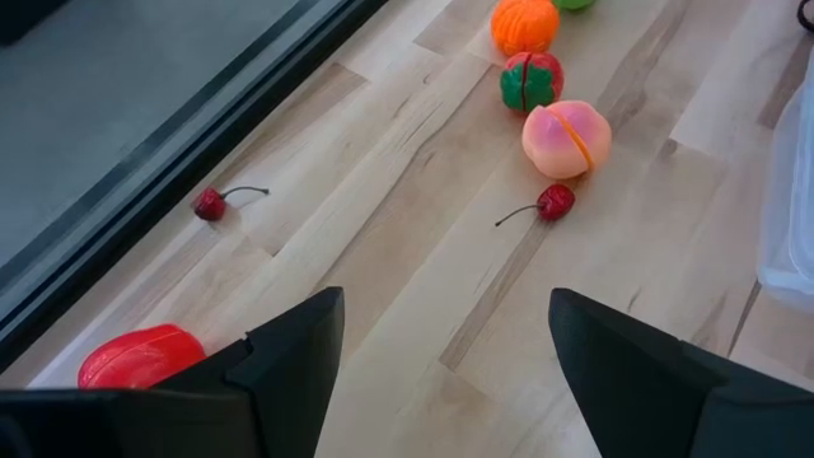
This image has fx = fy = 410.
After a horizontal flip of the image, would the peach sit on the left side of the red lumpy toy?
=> yes
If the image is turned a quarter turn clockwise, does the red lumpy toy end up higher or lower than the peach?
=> higher
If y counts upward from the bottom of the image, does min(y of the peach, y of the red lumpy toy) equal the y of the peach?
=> no
